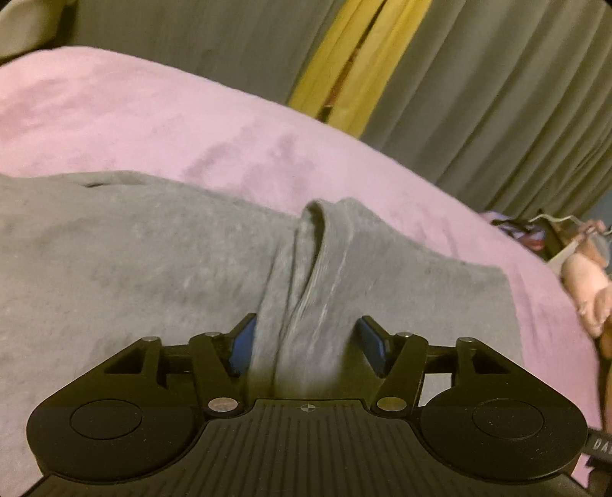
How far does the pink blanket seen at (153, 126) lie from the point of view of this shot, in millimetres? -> approximately 272 millimetres
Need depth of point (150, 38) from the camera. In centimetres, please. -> approximately 87.3 centimetres
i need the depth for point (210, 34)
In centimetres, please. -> approximately 88.6 centimetres
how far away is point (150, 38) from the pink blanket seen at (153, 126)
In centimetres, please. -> approximately 119.8 centimetres
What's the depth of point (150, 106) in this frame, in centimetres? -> approximately 29.7 centimetres
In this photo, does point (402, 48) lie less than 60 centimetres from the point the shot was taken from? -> no
